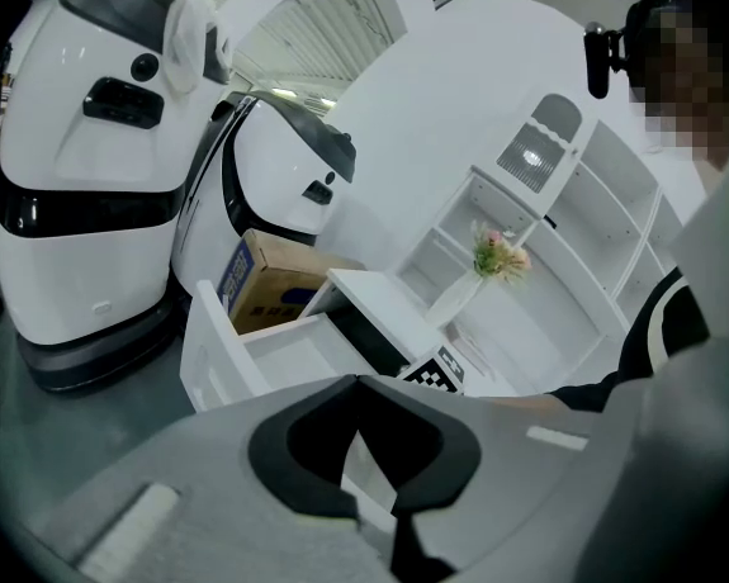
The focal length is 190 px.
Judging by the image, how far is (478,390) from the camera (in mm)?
427

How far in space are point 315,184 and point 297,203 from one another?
0.323 ft

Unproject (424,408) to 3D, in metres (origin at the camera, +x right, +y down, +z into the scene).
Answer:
(0.025, 0.049, 0.071)

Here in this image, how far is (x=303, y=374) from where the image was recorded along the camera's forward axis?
404 mm

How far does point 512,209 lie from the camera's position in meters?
0.564

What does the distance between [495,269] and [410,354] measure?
0.352m

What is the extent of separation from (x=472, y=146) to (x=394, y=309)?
0.966m

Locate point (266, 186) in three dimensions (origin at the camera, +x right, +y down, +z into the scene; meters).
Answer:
(-0.317, -0.341, 0.530)

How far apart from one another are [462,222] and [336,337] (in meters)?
0.770

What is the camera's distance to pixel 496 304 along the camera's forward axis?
2.618ft

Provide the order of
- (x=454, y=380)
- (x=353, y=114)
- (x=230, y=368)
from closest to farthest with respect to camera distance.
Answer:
1. (x=230, y=368)
2. (x=454, y=380)
3. (x=353, y=114)

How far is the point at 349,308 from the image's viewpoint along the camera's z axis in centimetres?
70.3

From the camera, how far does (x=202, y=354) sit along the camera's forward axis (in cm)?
17.4

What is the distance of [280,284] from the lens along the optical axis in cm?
47.3

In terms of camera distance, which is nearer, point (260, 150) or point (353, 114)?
point (260, 150)

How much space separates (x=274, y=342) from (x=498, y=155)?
908 millimetres

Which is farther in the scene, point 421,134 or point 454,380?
point 421,134

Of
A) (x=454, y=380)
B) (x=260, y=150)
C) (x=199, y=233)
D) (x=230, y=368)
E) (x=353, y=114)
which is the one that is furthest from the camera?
(x=353, y=114)

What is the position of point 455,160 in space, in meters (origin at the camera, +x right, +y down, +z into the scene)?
(0.473, -0.667, 0.809)

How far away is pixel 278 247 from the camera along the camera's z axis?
48.7 cm

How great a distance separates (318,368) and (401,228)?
0.790 m

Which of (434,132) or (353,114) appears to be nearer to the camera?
(434,132)

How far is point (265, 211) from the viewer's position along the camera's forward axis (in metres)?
0.571
